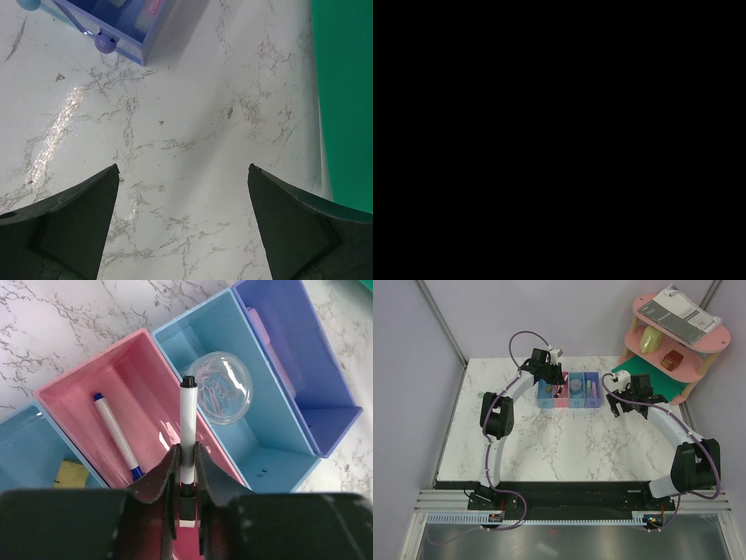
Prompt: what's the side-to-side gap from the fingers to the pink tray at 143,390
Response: left 41 mm

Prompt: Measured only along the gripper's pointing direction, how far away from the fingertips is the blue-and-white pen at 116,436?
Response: 34 mm

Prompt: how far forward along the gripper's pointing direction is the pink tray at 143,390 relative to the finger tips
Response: 74 mm

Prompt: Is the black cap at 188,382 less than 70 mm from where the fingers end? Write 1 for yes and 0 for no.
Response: 1

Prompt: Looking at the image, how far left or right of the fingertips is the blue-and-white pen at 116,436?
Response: left 62 mm

